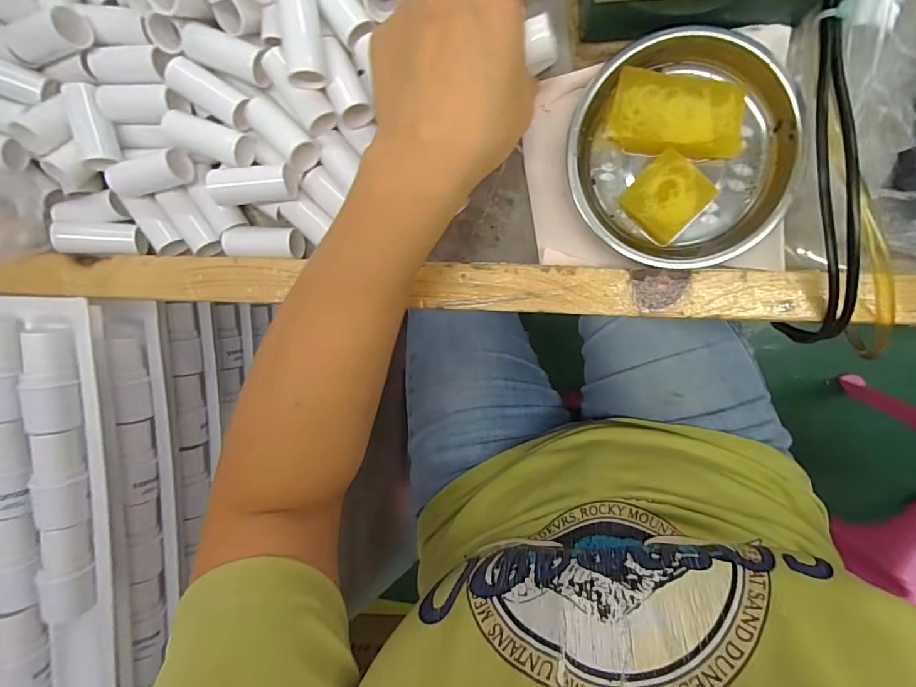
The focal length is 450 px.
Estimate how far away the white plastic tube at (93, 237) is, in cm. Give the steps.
Edge pixels: (50, 240), (146, 241)
Real size ~ 6.3 cm
Apparent size = sqrt((146 - 50)**2 + (241 - 240)**2) = 96 px
Depth = focal length * real size / apparent size = 450 * 6.3 / 96 = 29.5 cm
